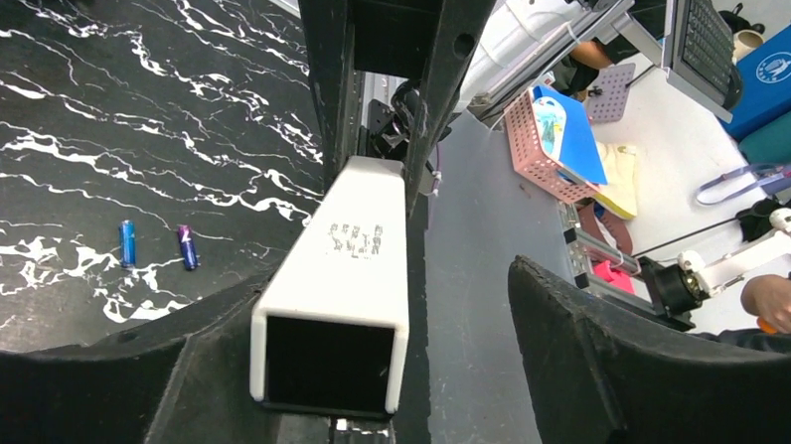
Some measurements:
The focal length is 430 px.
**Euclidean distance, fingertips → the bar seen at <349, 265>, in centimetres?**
5.3 centimetres.

